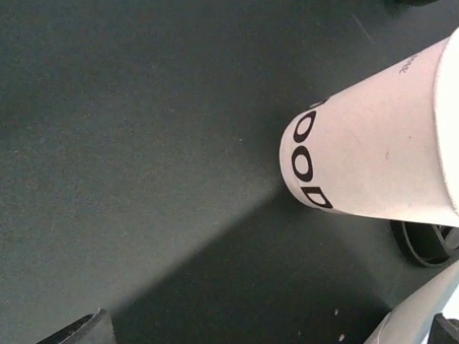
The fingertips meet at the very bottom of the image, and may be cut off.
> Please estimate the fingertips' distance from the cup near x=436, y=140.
about 9.0 centimeters
